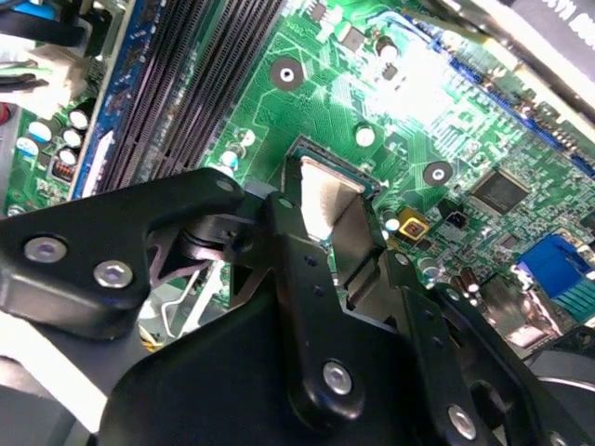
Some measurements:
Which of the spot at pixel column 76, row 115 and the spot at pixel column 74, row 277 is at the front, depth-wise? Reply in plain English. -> It's the spot at pixel column 74, row 277.
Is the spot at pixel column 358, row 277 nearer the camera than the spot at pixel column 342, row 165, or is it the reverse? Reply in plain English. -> That would be the spot at pixel column 358, row 277.
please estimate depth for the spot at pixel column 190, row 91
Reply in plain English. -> Its depth is about 13.3cm.
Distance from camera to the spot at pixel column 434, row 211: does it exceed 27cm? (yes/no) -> No
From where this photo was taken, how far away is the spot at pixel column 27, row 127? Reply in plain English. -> About 14.3cm from the camera.
